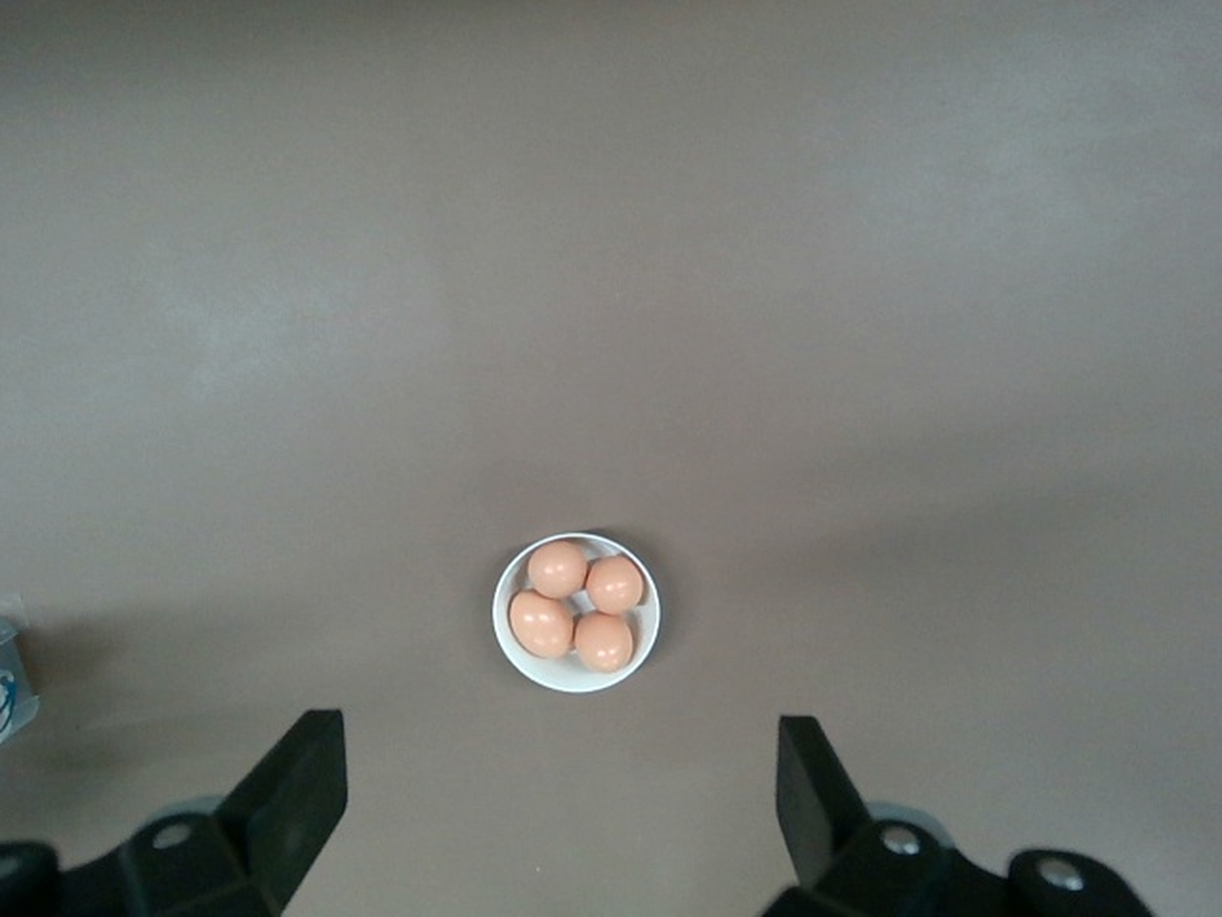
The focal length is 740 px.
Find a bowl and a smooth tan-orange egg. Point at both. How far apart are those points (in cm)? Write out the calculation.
Bowl: pixel (562, 673), depth ≈ 54.9 cm
Smooth tan-orange egg: pixel (604, 639), depth ≈ 52.6 cm
Difference in the image plane ≈ 4.4 cm
Depth difference = 54.9 − 52.6 = 2.3 cm
Straight-line distance = √(difference in the image plane² + depth difference²) = √(4.4² + 2.3²) = 5.0 cm
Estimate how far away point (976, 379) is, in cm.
54.9
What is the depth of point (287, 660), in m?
0.58
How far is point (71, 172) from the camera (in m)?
0.53
